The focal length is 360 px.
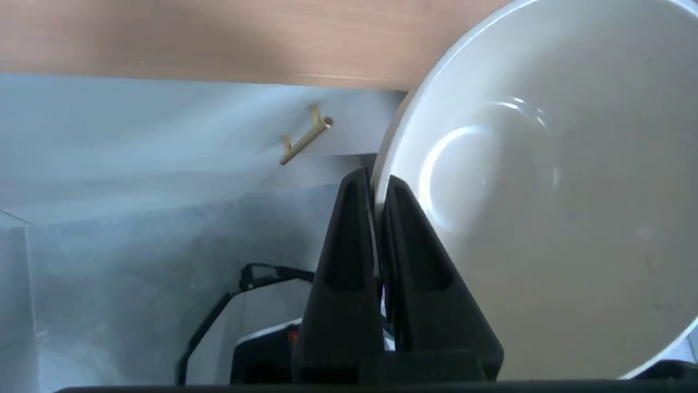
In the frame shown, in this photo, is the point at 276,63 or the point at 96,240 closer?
the point at 276,63

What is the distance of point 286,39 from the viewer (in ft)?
0.78

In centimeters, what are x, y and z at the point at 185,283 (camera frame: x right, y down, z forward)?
(-39.6, 19.9, 87.0)

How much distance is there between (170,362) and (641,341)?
961 millimetres

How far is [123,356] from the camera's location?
2.661 feet

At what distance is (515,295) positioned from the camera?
0.16 meters

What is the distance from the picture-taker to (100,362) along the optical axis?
789 mm

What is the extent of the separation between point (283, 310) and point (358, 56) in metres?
0.79

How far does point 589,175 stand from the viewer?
160mm

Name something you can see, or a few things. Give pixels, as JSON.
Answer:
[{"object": "bowl", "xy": [545, 186]}]

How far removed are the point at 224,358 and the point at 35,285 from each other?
0.42 metres

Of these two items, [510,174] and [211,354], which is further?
[211,354]

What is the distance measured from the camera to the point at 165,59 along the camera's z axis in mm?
195

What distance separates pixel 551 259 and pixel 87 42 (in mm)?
248

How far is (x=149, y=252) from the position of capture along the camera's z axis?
2.731ft

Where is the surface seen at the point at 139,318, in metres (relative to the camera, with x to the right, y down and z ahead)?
(-0.486, 0.270, 0.824)

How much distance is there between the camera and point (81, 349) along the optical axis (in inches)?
30.47

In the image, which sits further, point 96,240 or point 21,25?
point 96,240
